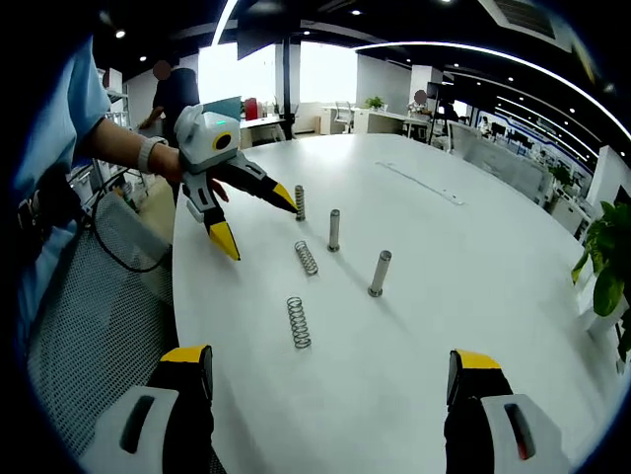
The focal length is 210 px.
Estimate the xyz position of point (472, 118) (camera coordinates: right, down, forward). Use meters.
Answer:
(3.215, -2.863, 2.971)

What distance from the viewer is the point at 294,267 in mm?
261

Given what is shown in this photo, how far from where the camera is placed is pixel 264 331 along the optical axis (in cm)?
19.3

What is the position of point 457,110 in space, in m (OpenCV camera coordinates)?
(3.170, -3.321, 3.349)

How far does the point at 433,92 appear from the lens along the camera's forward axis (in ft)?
7.577

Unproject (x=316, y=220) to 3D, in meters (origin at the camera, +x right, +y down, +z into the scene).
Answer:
(-0.011, -0.049, 0.339)

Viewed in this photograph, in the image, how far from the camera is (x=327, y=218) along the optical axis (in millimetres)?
345

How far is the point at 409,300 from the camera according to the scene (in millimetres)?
223

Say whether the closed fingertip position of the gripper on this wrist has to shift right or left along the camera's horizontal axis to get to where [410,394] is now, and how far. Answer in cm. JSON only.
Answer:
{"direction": "right", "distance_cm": 7.3}

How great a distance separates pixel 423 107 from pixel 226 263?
4301mm

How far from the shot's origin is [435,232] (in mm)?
325

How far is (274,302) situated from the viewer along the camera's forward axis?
0.722 feet

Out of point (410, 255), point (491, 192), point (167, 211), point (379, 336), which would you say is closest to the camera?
point (379, 336)

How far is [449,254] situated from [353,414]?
26.1cm

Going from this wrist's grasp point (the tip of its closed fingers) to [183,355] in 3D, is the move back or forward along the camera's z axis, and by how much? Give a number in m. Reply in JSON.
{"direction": "back", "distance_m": 0.046}

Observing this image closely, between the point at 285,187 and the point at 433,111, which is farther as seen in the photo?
the point at 433,111

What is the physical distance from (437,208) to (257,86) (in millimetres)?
4316

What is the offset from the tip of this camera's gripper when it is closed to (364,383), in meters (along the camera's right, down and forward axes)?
(0.031, 0.055, 0.029)

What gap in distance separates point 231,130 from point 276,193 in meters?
0.109

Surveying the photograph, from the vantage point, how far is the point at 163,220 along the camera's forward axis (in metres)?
1.792

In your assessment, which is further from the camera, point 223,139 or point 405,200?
point 405,200

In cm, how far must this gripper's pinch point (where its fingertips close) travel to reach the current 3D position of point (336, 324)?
7.8

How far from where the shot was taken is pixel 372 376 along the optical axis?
16.0cm

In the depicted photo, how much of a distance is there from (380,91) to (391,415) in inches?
222.03

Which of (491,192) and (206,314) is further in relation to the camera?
(491,192)

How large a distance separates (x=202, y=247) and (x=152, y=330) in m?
0.151

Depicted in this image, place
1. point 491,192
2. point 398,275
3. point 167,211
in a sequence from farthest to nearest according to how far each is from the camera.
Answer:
point 167,211 > point 491,192 > point 398,275
